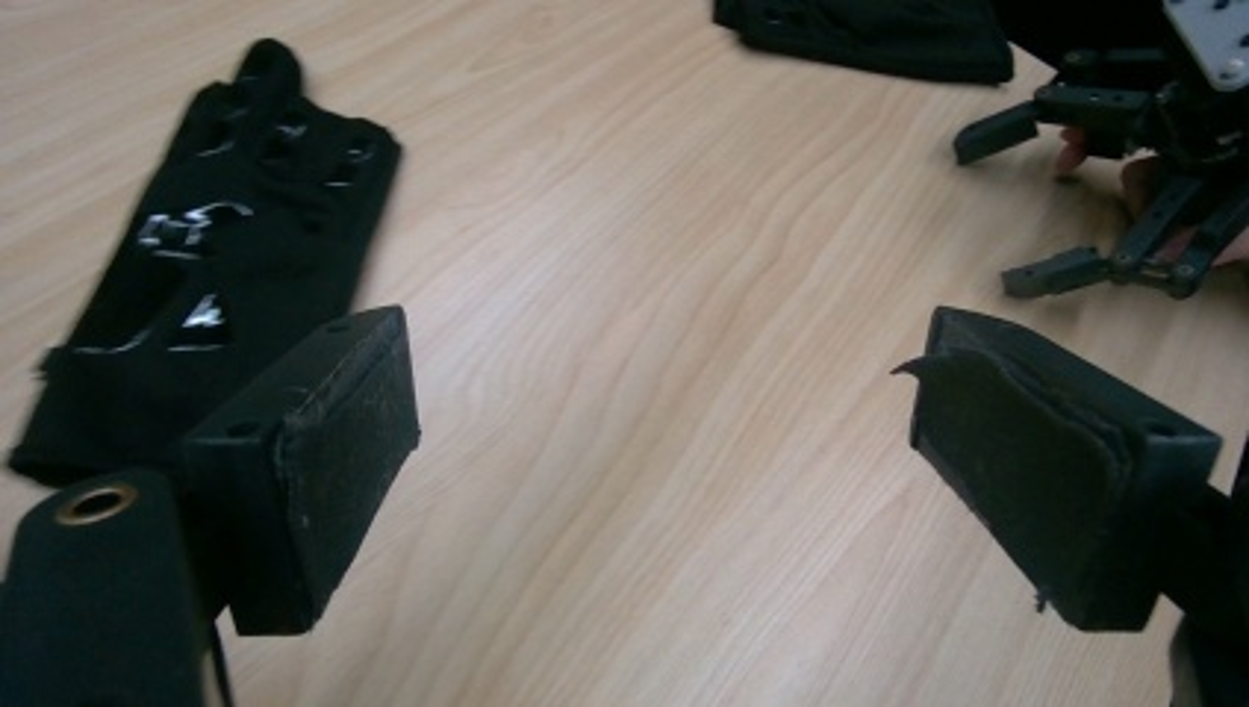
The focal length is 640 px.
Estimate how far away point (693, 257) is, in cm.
30.5
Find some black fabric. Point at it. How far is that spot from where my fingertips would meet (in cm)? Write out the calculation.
Where the fingertips would meet: pixel (682, 390), depth ≈ 11.2 cm
Black fabric: pixel (935, 39), depth ≈ 39.6 cm
Forward = object depth - fingertip depth = 39.6 - 11.2 = 28.4 cm
Right of the fingertips ≈ 18.6 cm
Down from the fingertips ≈ -20.2 cm
Distance = √(forward² + right² + down²) = √(28.4² + 18.6² + (-20.2)²) = 39.5 cm
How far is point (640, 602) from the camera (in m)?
0.229
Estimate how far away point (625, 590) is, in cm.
23.0
